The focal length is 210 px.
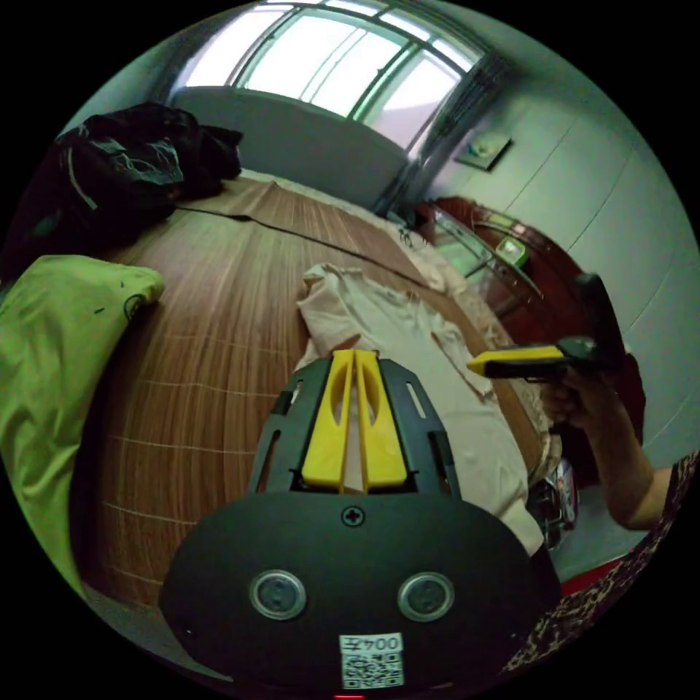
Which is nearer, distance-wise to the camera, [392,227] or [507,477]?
[507,477]

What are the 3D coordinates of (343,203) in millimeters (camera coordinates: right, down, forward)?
(-102, -1856, 2079)

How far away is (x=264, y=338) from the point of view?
1.684 feet

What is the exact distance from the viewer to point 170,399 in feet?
0.995

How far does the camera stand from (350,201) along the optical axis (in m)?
3.171

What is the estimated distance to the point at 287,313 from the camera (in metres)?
0.609

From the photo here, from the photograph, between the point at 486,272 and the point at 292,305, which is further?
the point at 486,272

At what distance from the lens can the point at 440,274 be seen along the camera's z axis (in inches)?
74.31

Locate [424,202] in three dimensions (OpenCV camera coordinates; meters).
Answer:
(1.258, -2.674, 2.838)

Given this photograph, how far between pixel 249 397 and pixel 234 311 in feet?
0.846

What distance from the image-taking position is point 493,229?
6.434ft

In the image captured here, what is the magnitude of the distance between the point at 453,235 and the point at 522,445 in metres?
2.567

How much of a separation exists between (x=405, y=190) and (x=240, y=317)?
4.204 meters

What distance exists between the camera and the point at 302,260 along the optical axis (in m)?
0.840

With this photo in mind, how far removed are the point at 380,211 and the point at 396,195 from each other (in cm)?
45.3

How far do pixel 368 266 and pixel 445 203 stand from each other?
2878 millimetres

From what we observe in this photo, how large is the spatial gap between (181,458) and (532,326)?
2.267 meters

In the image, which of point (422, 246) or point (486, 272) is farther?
point (422, 246)

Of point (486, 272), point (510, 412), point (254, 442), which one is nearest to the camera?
point (254, 442)

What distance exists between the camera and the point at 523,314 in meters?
1.472

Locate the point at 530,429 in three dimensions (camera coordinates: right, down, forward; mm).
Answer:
(1154, 471, 969)

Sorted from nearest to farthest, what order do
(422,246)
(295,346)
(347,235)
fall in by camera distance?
(295,346), (347,235), (422,246)

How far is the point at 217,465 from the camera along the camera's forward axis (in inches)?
11.40
